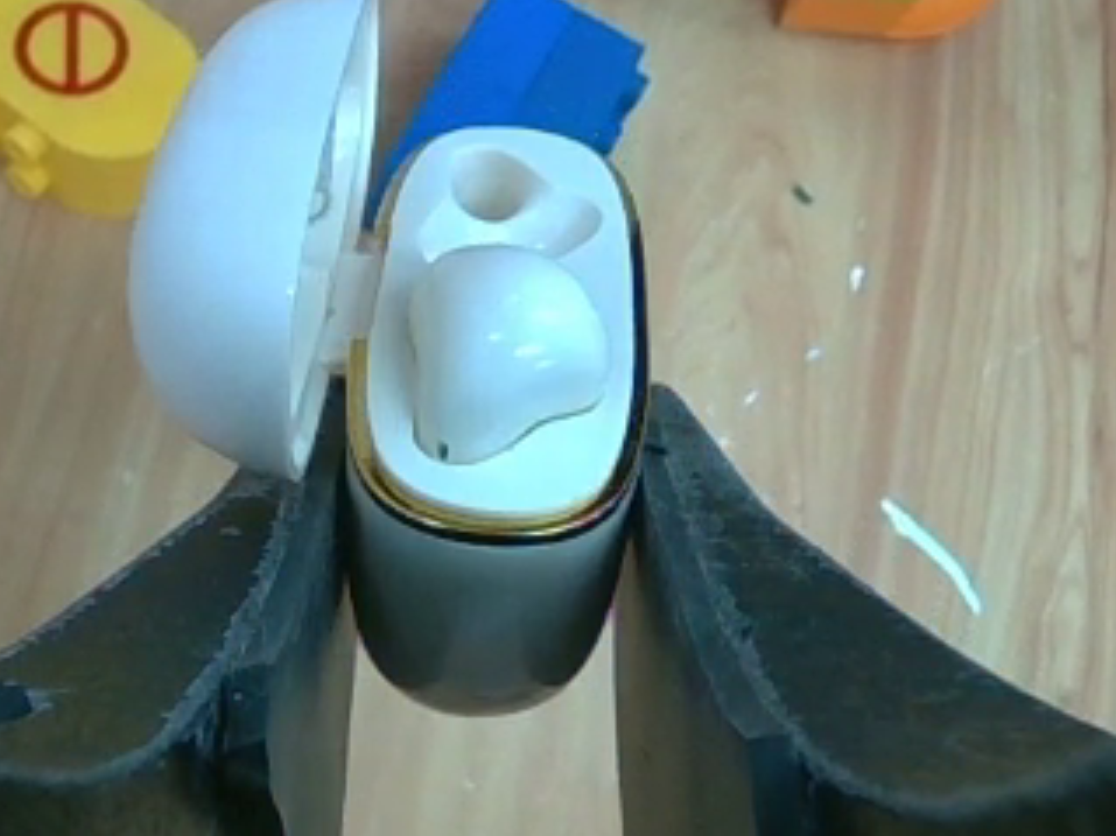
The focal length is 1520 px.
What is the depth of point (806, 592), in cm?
9.7
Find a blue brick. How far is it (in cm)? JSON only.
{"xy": [540, 71], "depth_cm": 35.2}
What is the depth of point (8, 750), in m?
0.067
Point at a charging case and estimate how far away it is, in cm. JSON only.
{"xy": [456, 306], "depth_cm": 10.9}
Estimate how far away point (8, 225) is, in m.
0.339
